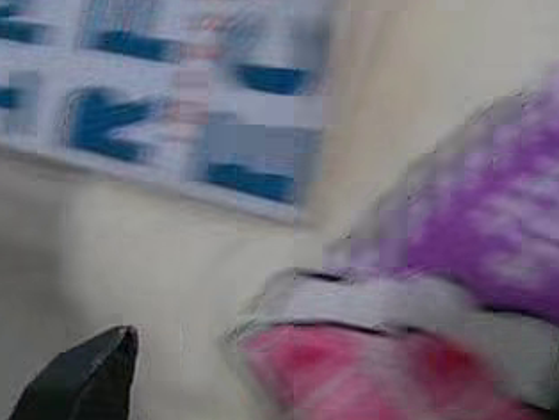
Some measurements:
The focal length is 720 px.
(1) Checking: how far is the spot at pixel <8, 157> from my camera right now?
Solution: 28cm.
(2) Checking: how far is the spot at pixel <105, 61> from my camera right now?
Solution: 28cm.
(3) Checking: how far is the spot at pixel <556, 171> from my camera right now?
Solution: 24cm.
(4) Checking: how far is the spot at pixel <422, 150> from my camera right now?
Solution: 26cm.
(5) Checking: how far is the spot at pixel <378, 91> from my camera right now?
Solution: 27cm.
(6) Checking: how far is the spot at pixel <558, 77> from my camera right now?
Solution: 26cm.
